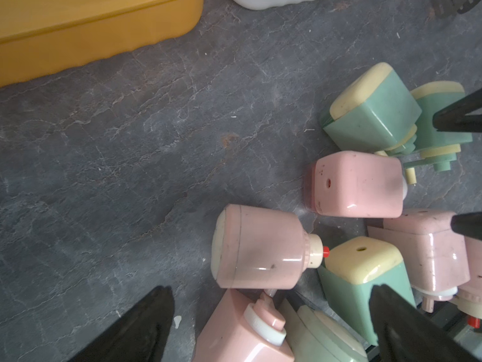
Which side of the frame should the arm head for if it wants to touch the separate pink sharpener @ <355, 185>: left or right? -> right
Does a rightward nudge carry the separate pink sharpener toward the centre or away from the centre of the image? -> away from the centre
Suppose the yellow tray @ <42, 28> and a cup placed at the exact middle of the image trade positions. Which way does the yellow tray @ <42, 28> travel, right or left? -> right
